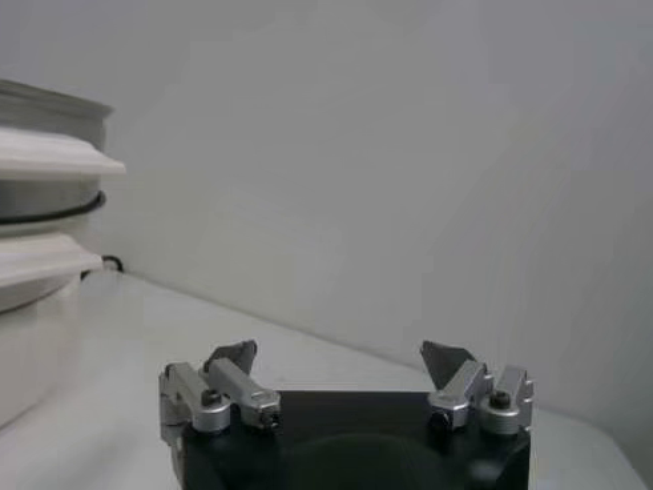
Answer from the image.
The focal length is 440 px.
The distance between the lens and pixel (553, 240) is 47.2 centimeters.
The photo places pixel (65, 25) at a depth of 57.6 centimeters.
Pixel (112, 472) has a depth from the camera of 27.9 centimeters.
